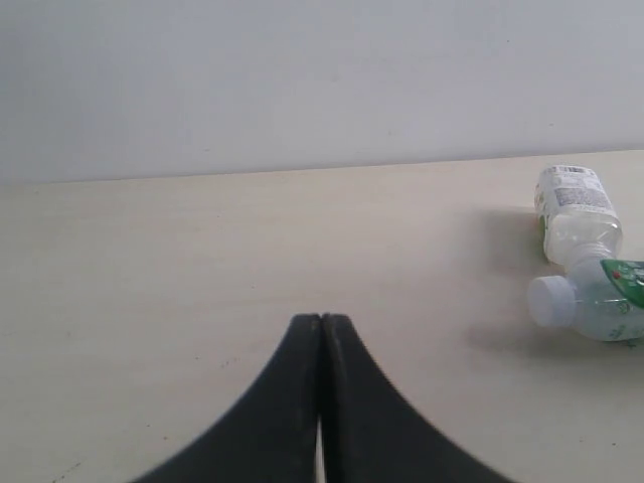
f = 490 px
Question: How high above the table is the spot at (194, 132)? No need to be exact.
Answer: 60 mm.

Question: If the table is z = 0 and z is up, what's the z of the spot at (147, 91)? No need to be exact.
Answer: 116 mm.

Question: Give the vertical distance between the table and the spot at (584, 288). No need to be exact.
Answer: 47 mm.

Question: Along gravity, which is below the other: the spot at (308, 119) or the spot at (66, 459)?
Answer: The spot at (66, 459).

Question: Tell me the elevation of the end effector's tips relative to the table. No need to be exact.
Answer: 200 mm.

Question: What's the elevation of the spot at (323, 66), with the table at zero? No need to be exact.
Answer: 139 mm.

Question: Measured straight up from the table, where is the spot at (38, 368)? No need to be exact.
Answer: 0 mm.

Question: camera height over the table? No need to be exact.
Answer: 287 mm.

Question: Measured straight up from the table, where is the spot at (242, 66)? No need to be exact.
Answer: 143 mm.

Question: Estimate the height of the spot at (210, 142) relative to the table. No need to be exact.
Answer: 44 mm.

